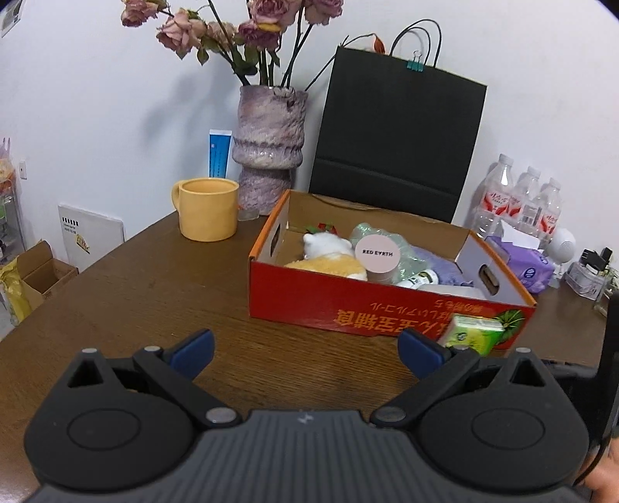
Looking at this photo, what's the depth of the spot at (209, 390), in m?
Maybe 0.205 meters.

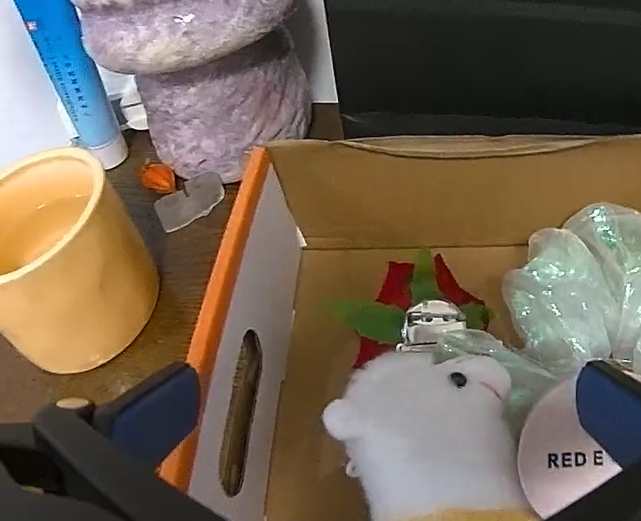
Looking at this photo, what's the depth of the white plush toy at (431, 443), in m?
Maybe 0.174 meters.

